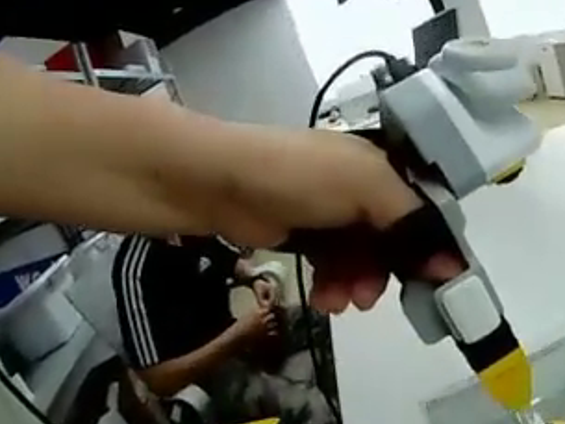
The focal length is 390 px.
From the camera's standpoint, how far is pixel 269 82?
4121 mm

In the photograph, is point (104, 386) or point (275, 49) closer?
point (104, 386)

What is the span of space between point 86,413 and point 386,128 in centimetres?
181.8

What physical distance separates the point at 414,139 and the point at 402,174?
0.02 meters

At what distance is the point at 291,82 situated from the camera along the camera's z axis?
13.352ft

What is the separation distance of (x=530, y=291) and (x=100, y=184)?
0.39m

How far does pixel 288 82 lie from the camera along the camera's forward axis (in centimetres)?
407.9

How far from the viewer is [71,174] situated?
18.4 centimetres

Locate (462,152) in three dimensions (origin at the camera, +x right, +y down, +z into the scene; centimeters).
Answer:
(7.6, -2.7, 15.5)

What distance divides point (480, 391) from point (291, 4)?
4.33 metres

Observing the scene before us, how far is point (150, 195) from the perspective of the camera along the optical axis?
190mm

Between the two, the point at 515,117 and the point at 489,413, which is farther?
the point at 489,413

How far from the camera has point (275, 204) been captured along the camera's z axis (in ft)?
0.57

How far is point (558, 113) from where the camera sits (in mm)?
3030

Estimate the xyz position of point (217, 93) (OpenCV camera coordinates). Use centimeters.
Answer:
(-78.7, -132.1, 426.0)

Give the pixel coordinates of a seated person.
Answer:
(195,321)

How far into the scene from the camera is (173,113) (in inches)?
7.45

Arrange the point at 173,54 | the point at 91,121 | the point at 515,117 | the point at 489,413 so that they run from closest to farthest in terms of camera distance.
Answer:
the point at 515,117, the point at 91,121, the point at 489,413, the point at 173,54
